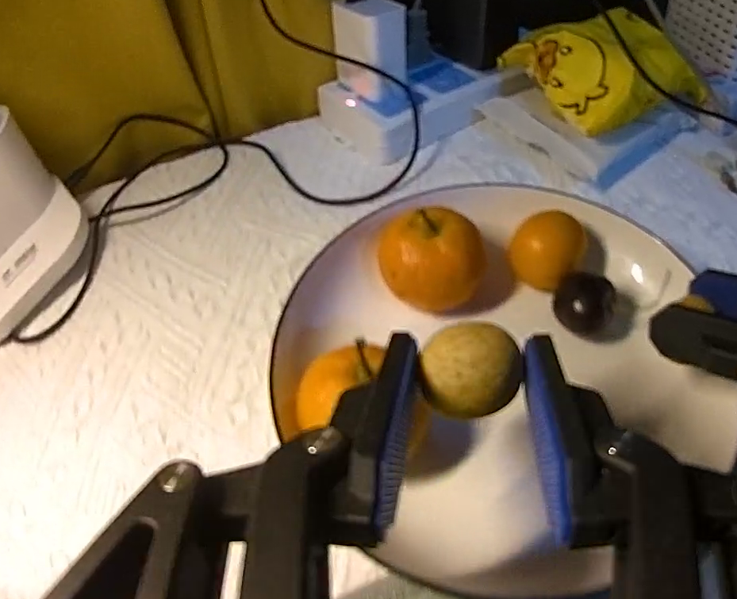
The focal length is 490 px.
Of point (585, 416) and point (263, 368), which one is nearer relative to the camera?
point (585, 416)

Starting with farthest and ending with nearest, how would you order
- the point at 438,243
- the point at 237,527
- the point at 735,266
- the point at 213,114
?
the point at 213,114, the point at 735,266, the point at 438,243, the point at 237,527

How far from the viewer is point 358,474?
8.1cm

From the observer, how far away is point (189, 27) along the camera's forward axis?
24.2 cm

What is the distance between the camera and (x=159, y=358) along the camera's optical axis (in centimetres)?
20.8

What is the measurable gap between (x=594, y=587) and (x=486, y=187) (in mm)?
175

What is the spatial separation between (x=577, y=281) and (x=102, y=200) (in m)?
0.279

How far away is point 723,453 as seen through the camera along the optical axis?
130 mm

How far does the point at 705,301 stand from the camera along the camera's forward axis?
0.454 feet

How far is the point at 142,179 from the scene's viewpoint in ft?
0.943

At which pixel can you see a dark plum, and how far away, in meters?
[586, 302], 0.178 meters

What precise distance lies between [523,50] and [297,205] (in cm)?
16.6

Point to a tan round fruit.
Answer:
(471, 370)

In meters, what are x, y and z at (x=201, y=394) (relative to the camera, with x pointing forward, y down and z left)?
(0.196, 0.041, 0.072)

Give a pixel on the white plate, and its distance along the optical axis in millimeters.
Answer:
(638,233), 195 millimeters

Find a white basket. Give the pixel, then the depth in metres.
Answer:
[733,27], 0.247 metres

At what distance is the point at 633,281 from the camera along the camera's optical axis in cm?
19.8

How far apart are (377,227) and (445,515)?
120 mm

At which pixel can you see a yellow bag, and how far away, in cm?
(598, 74), 23.5 cm

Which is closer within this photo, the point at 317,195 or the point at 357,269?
the point at 357,269

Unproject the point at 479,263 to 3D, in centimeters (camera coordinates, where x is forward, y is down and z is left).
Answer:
(19.1, -1.4, -4.4)

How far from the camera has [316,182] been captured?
0.908ft
